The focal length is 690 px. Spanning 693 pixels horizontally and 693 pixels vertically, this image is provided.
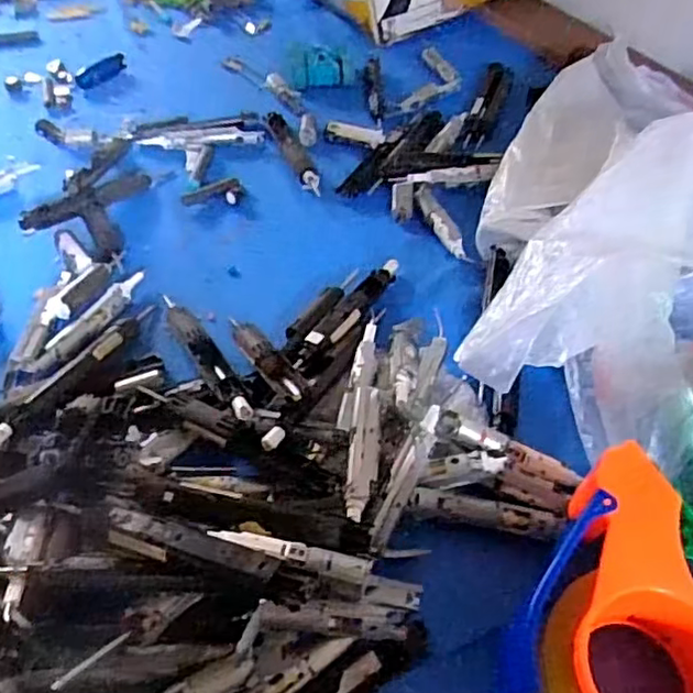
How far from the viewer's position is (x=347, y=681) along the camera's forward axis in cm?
37.0

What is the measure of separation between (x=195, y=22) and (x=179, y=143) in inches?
12.71

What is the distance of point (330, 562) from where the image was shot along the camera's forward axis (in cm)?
36.6

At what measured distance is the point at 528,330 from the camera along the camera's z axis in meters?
0.38

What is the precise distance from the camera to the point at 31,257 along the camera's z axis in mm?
624

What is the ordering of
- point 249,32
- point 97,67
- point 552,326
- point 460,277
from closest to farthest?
point 552,326 < point 460,277 < point 97,67 < point 249,32

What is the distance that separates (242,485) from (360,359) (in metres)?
0.13

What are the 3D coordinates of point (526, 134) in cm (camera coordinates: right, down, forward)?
(17.7, -20.9, 67.6)

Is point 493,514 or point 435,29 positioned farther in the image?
point 435,29

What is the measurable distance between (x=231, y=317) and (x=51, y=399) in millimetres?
156

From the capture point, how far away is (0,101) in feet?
2.71

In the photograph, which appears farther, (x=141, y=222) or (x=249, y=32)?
(x=249, y=32)

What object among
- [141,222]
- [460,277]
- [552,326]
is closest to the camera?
[552,326]

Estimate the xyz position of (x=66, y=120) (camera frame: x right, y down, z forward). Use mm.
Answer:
(-319, -257, 781)

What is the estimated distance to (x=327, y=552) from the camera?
1.211 ft

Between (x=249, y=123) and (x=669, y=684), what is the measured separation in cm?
64.3

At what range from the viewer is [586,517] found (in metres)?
0.36

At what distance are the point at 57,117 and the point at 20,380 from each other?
16.07 inches

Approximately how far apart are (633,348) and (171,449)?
12.18 inches

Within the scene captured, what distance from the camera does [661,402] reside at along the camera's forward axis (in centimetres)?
41.3

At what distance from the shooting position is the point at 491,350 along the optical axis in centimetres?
39.1

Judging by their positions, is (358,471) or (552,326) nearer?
(358,471)

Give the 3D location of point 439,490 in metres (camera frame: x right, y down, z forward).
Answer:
(0.058, 0.090, 0.429)
